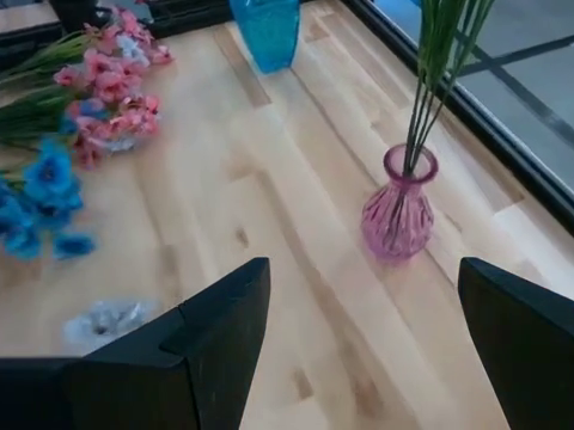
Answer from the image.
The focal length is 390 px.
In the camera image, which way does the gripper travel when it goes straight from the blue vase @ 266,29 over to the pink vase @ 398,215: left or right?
right

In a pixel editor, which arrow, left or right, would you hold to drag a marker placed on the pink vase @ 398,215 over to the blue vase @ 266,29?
left

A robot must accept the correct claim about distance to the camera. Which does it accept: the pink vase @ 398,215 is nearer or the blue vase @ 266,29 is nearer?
the pink vase is nearer

